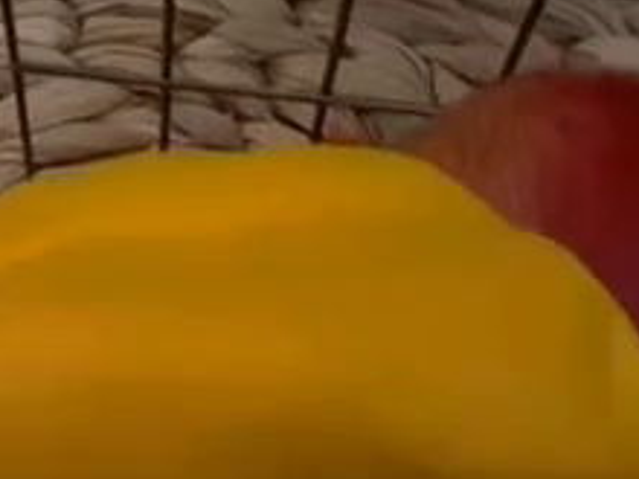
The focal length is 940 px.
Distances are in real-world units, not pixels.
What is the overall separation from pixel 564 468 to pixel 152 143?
16.1 cm

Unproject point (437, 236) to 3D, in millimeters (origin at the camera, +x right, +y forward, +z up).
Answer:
(9, 79, 0)

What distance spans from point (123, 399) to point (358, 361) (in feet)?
0.053

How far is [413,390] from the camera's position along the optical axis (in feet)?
0.217

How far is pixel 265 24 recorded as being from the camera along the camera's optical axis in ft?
0.763

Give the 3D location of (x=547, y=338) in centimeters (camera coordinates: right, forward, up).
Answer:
(1.6, 7.5, -0.8)

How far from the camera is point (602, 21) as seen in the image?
0.816 ft

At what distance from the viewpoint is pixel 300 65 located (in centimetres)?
22.9

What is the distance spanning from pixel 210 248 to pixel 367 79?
16.2cm

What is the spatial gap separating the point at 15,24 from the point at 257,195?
0.547ft

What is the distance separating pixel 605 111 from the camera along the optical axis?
0.141 meters

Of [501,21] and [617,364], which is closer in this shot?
[617,364]

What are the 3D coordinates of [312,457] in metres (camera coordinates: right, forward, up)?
(-0.001, 0.063, -0.014)

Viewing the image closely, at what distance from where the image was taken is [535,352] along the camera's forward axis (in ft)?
0.241

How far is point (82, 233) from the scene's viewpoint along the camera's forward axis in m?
0.075

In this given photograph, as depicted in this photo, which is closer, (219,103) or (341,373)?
(341,373)

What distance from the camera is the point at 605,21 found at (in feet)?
0.817

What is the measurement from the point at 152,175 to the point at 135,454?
2.9cm

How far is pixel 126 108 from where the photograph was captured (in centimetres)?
21.9
